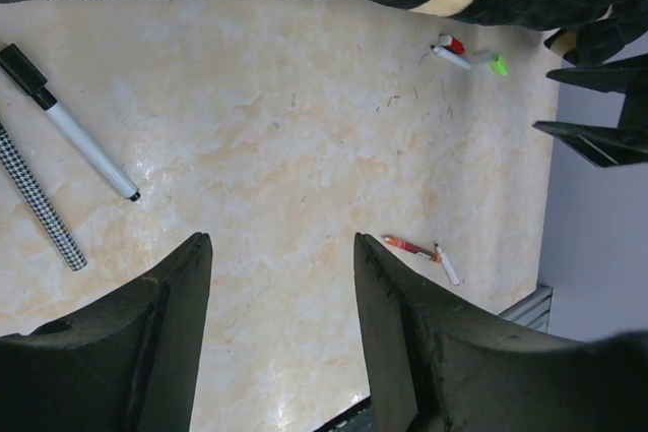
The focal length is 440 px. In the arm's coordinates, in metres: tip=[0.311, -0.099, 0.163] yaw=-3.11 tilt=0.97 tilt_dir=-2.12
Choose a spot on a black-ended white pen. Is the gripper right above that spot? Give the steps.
Black-ended white pen: pixel (10, 60)
Spot straight below the gripper: (127, 200)
Offset right in the picture: about -0.059 m
Offset up in the picture: about 0.074 m
Picture right, in the arm's axes = (cos(yaw), sin(yaw)) = (cos(-3.11), sin(-3.11)) = (-1.000, -0.032)
Picture up, in the arm's axes = (-sin(yaw), cos(yaw)) = (0.032, -1.000)
Move = offset right * picture right + offset up * picture up = -0.059 * (-1.000, -0.032) + 0.074 * (0.032, -1.000) = (0.061, -0.072) m
New position = tip + move = (0.311, -0.099) + (0.061, -0.072) = (0.372, -0.171) m
Distance to move = sqrt(0.061^2 + (-0.072)^2) = 0.094 m
Lined up (within 0.02 m)? 0.094 >= 0.02, so no
